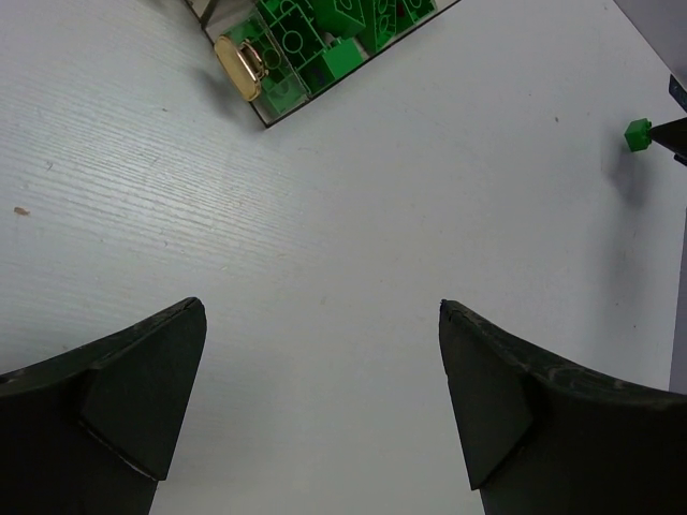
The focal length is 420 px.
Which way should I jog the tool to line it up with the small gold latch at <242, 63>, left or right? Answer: Easy: left.
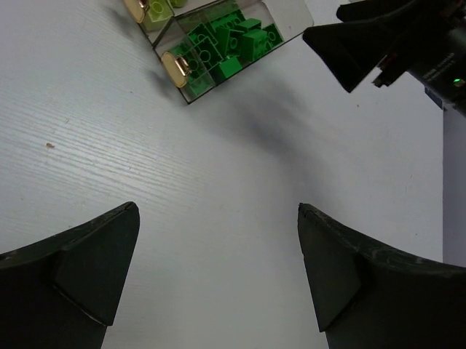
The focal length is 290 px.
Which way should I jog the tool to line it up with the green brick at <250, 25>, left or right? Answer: Easy: right.
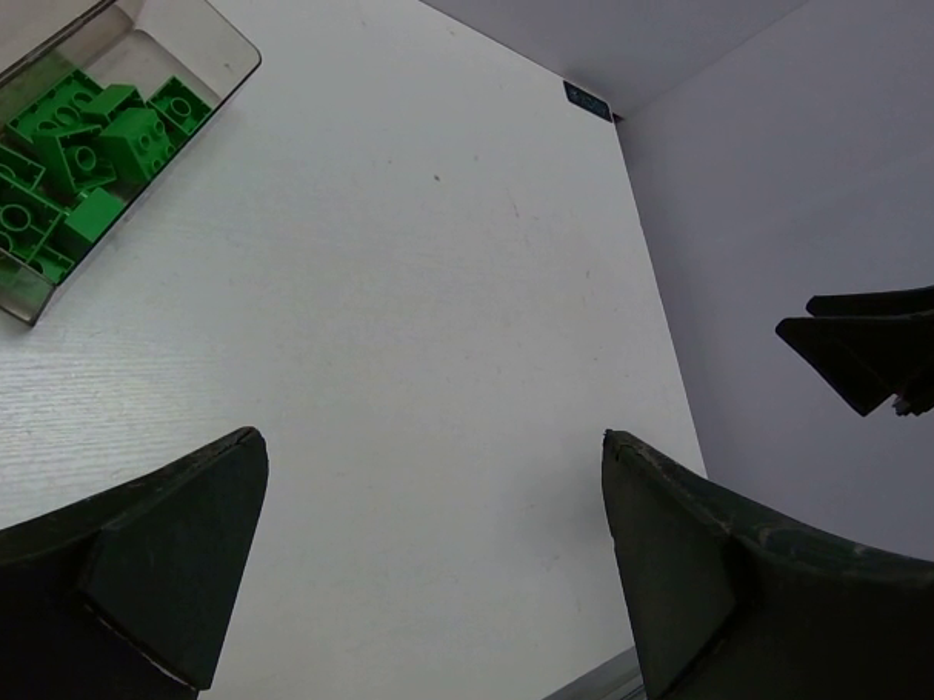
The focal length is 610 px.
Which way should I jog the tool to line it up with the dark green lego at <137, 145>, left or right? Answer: Easy: left.
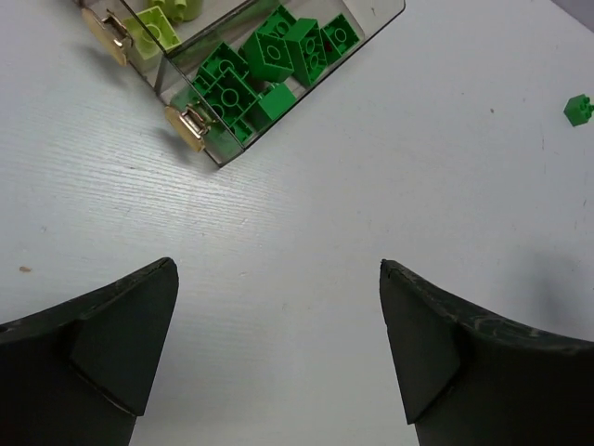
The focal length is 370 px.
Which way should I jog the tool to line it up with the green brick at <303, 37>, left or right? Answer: Easy: right.
